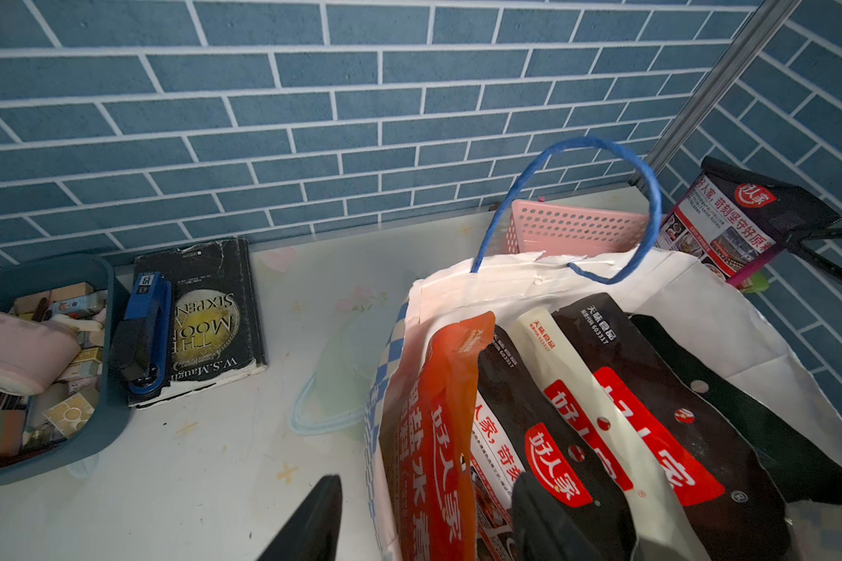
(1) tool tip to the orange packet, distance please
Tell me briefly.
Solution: approx 11.3 centimeters
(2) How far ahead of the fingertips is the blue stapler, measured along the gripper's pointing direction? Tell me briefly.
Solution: About 22.3 centimeters along the axis.
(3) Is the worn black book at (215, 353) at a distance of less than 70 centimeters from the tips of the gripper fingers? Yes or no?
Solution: Yes.
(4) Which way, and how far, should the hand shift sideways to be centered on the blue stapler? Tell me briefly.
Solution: 32.0 centimeters to the left, approximately.
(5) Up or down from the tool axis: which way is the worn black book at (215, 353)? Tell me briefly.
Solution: Go down.
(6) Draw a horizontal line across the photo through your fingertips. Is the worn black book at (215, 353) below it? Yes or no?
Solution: No.
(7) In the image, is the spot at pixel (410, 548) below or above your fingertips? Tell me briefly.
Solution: The spot at pixel (410, 548) appears below the fingertips in the image.
